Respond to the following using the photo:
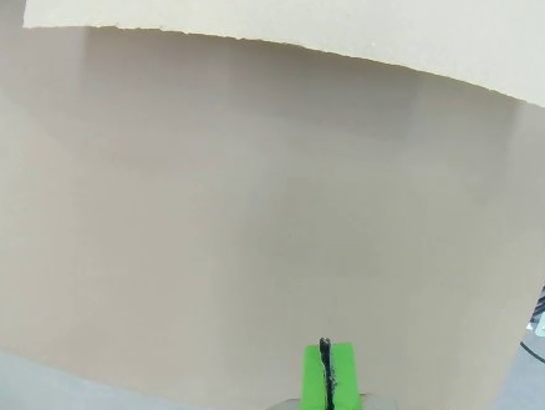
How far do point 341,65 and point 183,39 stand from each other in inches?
4.93

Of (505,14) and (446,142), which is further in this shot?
(446,142)

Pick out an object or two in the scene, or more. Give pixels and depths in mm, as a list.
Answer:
- bare table (263, 211): 370 mm

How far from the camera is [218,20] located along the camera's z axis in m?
0.204

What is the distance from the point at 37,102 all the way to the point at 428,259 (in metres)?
0.371

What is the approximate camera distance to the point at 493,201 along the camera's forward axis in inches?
13.75

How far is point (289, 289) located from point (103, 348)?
0.206 metres

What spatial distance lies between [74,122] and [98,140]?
29 millimetres

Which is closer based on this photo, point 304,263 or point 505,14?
point 505,14

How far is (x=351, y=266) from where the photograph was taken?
376 mm

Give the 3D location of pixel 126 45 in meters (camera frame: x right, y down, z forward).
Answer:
(-0.120, -0.132, 0.342)

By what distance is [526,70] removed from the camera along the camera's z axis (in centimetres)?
19.7

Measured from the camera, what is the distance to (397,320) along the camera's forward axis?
386mm

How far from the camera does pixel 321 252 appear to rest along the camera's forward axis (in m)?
0.375

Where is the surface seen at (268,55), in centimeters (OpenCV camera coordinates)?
(-0.4, -11.6, 33.6)

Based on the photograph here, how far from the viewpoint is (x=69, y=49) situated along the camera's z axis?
34.5cm

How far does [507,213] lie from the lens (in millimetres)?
351

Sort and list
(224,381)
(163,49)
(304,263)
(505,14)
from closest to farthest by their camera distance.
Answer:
(505,14), (163,49), (304,263), (224,381)
